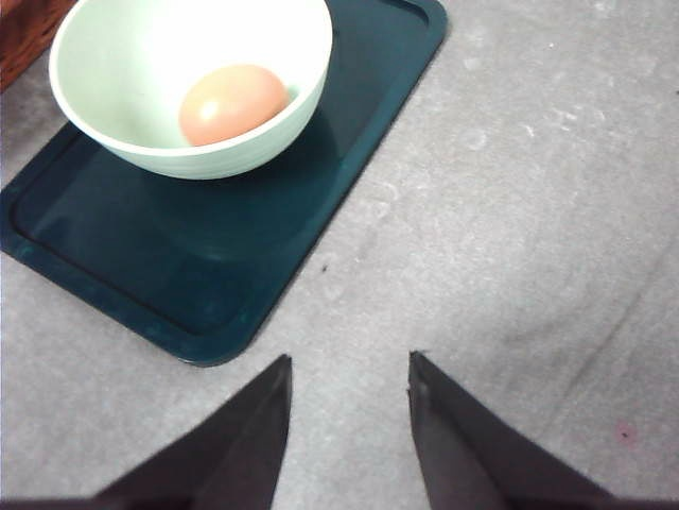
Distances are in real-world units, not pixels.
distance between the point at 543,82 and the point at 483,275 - 134 mm
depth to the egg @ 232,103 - 239 mm
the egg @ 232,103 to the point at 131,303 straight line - 110 mm
